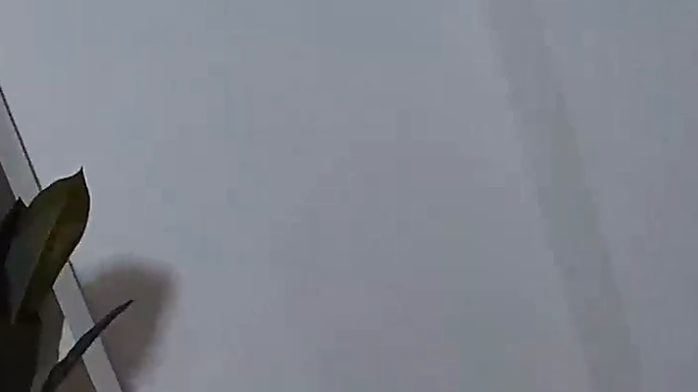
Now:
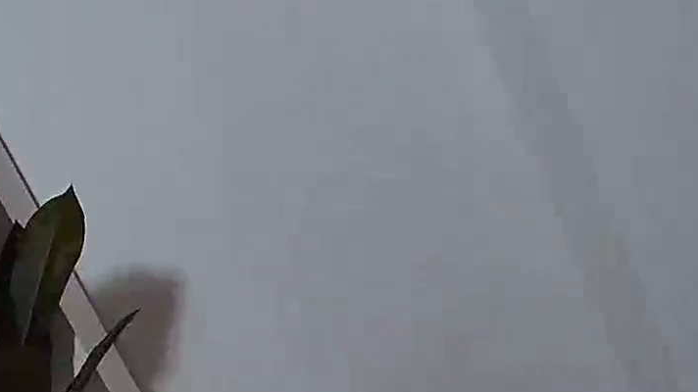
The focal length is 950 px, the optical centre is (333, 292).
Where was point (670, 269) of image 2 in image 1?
[658, 317]
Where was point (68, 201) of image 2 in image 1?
[75, 184]
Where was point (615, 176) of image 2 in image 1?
[615, 221]
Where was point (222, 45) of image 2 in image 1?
[242, 47]
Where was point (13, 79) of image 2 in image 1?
[29, 56]
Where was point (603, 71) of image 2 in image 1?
[615, 116]
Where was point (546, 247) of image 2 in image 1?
[538, 284]
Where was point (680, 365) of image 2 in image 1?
out of view
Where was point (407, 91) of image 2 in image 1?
[419, 114]
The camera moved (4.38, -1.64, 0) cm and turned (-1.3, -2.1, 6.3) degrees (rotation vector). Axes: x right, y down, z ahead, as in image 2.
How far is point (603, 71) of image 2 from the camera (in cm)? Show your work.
Match in image 1: (615, 116)
Lens distortion: small
With the camera's turn undone = (615, 116) rotated by (1.3, 2.1, -6.3) degrees = (632, 59)
Parallax in x = 632 − 603 = 29 px
Pixels from centre = 632 − 333 = 299 px
Depth = (focal length × move right − pixels from centre × move ahead) ÷ parallax = (950 × 4.38 − 299 × 0) ÷ 29 = (4161 − 0) ÷ 29 = 4161 ÷ 29 = 143.5 cm
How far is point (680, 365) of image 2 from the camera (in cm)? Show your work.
Match in image 1: out of view, so can't triangulate
Estimated depth ≈ 153.5 cm
